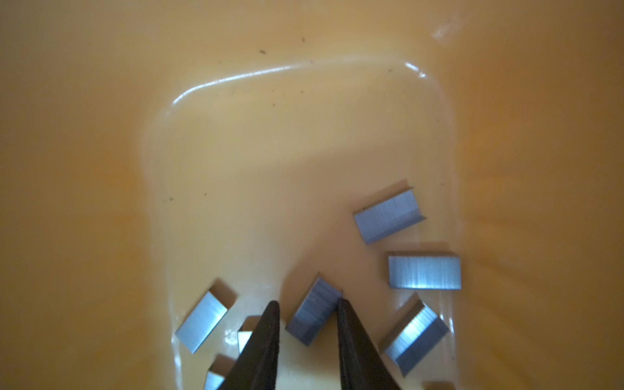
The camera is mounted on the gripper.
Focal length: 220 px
To blur out the part of the yellow tray seen at <101, 169> for privacy, which half of the image can stay sharp, right or left?
right
If a hand at the photo's centre retreats from the yellow tray seen at <101, 169>, does it go right or left?
right
